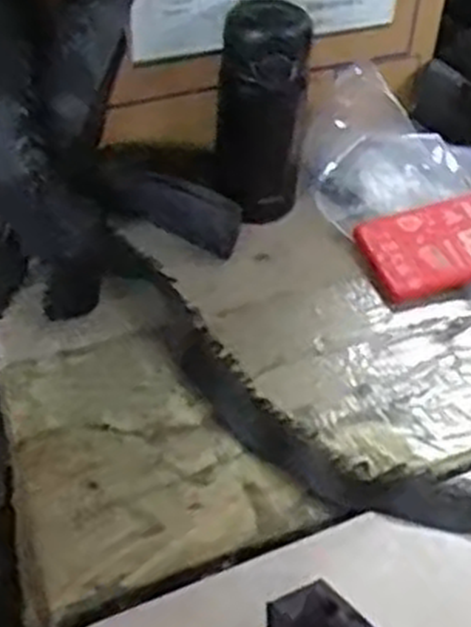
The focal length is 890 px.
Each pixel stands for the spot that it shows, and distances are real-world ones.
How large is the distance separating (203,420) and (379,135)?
0.866ft

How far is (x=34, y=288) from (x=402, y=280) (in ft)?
0.817

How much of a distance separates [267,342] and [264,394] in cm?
4.4

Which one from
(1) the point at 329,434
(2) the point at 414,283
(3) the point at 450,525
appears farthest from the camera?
(2) the point at 414,283

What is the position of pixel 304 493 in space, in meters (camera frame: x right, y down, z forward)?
(0.040, 0.098, 0.511)

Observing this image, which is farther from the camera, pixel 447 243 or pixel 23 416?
pixel 447 243

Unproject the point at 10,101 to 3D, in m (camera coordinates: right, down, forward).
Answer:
(-0.131, -0.124, 0.525)

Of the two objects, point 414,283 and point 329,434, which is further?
point 414,283

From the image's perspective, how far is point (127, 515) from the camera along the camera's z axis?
1.645 ft

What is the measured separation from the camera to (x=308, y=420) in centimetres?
54.5

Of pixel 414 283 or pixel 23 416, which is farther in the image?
pixel 414 283

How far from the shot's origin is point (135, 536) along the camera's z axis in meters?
0.494

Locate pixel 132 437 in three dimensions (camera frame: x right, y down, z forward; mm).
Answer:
(-58, 70, 537)

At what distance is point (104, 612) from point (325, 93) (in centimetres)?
38.5

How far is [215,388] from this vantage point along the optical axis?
55.9 centimetres

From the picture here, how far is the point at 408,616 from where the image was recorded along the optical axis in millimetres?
457

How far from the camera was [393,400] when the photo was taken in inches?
21.97

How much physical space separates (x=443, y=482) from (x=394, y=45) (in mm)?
351

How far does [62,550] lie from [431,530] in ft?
0.631

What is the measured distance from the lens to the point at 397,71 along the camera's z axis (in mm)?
693

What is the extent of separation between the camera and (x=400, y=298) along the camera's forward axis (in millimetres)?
615

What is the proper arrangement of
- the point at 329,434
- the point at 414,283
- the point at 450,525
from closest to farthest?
the point at 450,525 < the point at 329,434 < the point at 414,283

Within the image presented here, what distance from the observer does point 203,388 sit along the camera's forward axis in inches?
22.09
